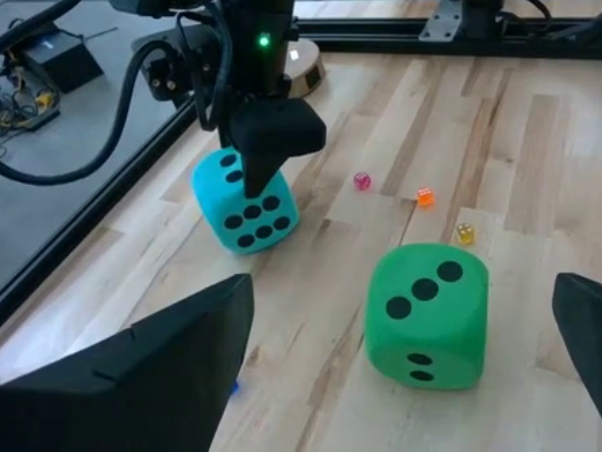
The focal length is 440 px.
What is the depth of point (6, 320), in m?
0.439
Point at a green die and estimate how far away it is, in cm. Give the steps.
Location: (431, 278)
Edges: (424, 387), (429, 244)
Size in pixels = sqrt((429 - 424)^2 + (387 - 244)^2) = 143 px
Actual size: about 10.1 cm
Distance = focal length * actual size / size in pixels = 440 * 10.1 / 143 = 31.1 cm
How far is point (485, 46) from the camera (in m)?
0.597
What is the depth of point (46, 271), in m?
0.467
